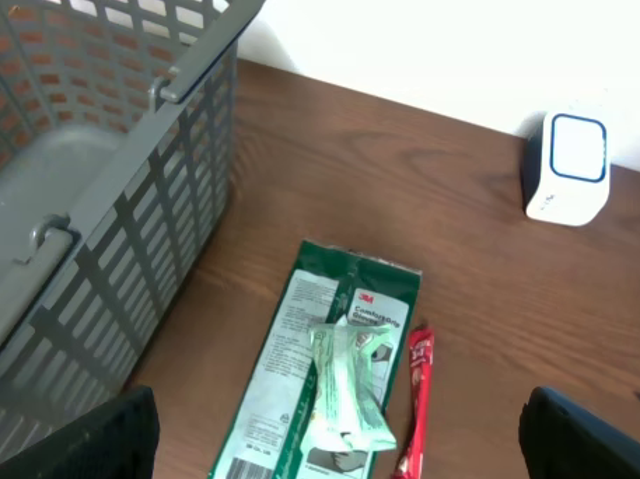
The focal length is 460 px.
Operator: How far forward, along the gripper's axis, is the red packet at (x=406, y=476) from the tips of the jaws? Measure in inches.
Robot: 8 in.
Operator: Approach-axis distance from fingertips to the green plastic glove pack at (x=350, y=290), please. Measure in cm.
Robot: 35 cm.
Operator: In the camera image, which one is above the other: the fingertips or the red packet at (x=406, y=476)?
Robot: The fingertips.
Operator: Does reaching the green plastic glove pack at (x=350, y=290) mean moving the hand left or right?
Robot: Right.
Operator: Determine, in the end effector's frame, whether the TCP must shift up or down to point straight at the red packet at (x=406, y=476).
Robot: Down.
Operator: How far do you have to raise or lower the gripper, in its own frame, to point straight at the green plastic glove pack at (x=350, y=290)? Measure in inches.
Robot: Down by 7 in.
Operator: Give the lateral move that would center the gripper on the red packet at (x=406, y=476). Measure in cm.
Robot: Right by 6 cm.
